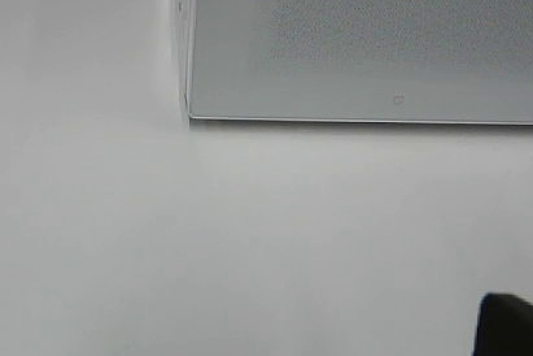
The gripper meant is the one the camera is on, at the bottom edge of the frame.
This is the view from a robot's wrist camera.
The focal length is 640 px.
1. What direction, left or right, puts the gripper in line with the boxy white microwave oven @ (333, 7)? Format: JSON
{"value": "right"}
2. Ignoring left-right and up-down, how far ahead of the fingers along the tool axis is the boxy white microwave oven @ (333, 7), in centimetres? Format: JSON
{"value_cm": 35.2}
